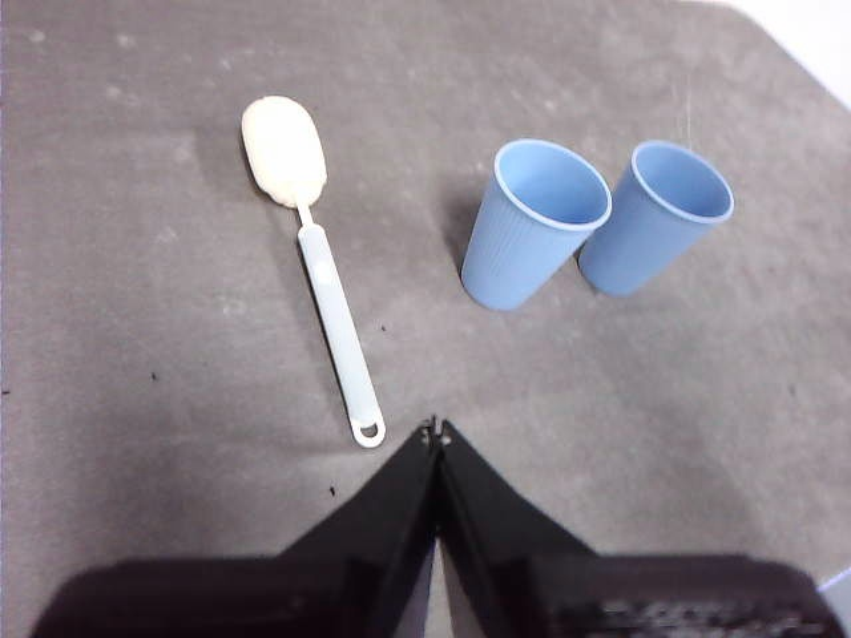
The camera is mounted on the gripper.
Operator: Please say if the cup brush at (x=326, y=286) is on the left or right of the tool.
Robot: left
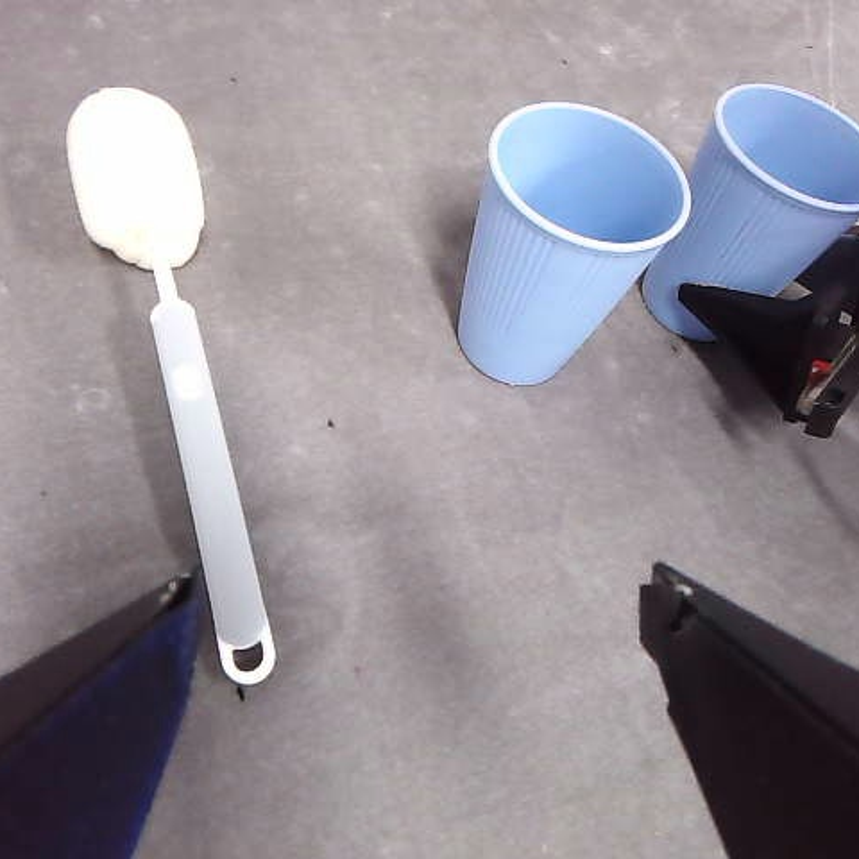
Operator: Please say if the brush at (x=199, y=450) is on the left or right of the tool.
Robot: left
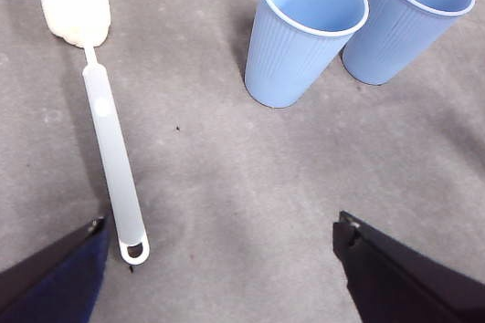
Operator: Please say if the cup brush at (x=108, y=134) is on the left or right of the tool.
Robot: left
